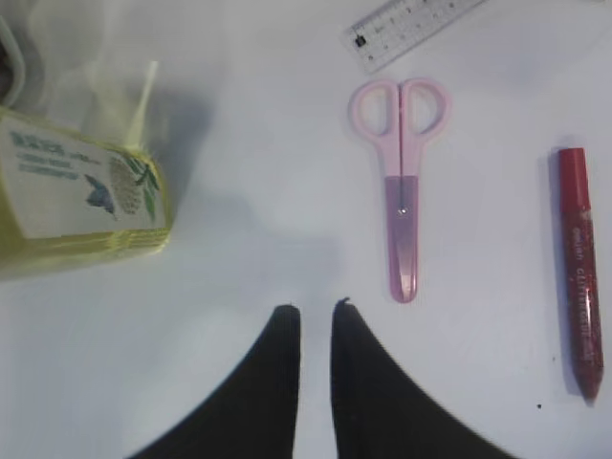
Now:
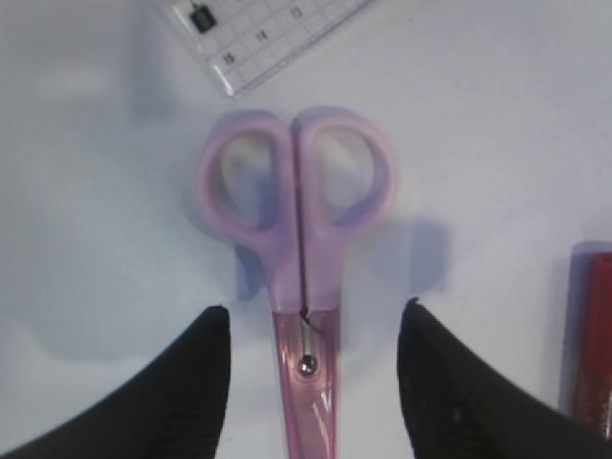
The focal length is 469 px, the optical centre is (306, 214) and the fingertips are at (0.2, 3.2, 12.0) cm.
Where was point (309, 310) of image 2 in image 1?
[403, 175]
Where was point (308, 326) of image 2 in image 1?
[402, 185]
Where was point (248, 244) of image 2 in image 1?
[374, 141]
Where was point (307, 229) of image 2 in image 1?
[404, 134]
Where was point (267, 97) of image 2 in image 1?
[387, 74]
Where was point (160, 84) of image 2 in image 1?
[337, 69]
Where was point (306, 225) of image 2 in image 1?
[403, 131]
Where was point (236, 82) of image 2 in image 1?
[373, 68]
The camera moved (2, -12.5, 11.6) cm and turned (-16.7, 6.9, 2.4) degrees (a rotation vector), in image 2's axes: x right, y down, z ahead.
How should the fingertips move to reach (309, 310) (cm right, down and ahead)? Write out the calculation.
In image 1: (403, 175)
Lens distortion: small
Corrected for the turn = (403, 175) rotated by (16.7, -6.9, -2.4) degrees = (345, 28)
Disparity in y = 28 - 310 = -282 px
Pixels from centre = 28 - 214 = -186 px
Depth = (focal length * move down - pixels from centre * move ahead) / disparity = (469 * (-12.5) - (-186) * 11.6) / (-282) = (-5862.5 - (-2157.6)) / (-282) = -3704.9 / (-282) = 13.1 cm
Right of the camera = (x - centre x) * depth / focal length = (309 - 306) * 13.1 / 469 = 0.1 cm
Down from the camera = (y - centre y) * depth / focal length = (310 - 214) * 13.1 / 469 = 2.7 cm
Offset = (right, down, depth) - fingertips = (0.1, 2.7, 13.1) - (0.2, 3.2, 12.0) = (-0.1, -0.5, 1.1) cm
Would closing now pinch that exact spot? maybe
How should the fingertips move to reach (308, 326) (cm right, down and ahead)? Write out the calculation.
In image 1: (402, 185)
Lens distortion: small
Corrected for the turn = (402, 185) rotated by (16.7, -6.9, -2.4) degrees = (344, 40)
Disparity in y = 40 - 326 = -286 px
Pixels from centre = 40 - 214 = -174 px
Depth = (focal length * move down - pixels from centre * move ahead) / disparity = (469 * (-12.5) - (-174) * 11.6) / (-286) = (-5862.5 - (-2018.4)) / (-286) = -3844.1 / (-286) = 13.4 cm
Right of the camera = (x - centre x) * depth / focal length = (308 - 306) * 13.4 / 469 = 0.1 cm
Down from the camera = (y - centre y) * depth / focal length = (326 - 214) * 13.4 / 469 = 3.2 cm
Offset = (right, down, depth) - fingertips = (0.1, 3.2, 13.4) - (0.2, 3.2, 12.0) = (-0.1, 0.0, 1.4) cm
Would closing now pinch that exact spot? maybe
